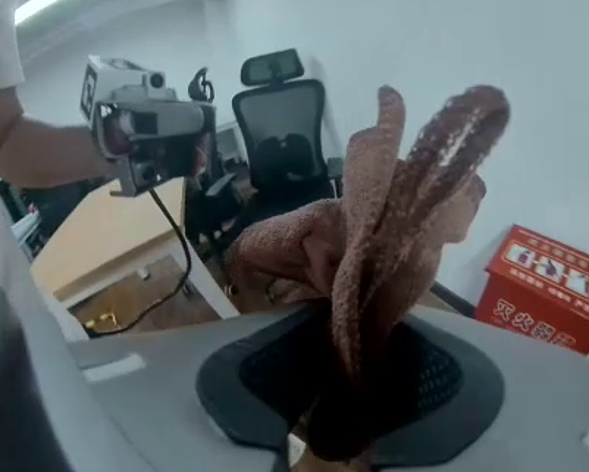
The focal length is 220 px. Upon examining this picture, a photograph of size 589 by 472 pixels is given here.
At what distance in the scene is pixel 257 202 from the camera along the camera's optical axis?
1.083 metres

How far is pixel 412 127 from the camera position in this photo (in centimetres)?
57.9

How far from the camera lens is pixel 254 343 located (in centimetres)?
7.6

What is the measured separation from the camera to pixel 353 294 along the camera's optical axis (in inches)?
3.24

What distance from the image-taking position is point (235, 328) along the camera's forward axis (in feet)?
0.281

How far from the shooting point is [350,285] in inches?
3.24

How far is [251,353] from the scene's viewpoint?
0.231 ft

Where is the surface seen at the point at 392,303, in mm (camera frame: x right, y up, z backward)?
(38, -28, -82)

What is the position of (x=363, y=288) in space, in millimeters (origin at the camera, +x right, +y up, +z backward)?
(27, -22, -86)

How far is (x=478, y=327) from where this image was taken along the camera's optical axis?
6.4cm

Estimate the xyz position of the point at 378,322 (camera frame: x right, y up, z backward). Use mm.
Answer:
(33, -37, -86)

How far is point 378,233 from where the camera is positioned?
8.1cm
